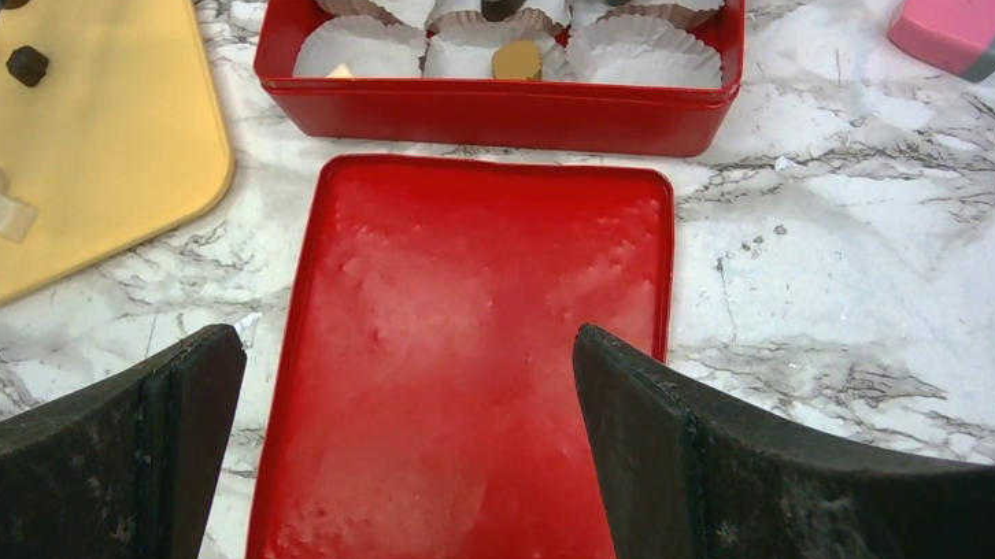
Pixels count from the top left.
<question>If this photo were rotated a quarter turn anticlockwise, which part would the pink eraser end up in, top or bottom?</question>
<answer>Top.</answer>
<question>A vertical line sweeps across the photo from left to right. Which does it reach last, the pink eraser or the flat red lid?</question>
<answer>The pink eraser.</answer>
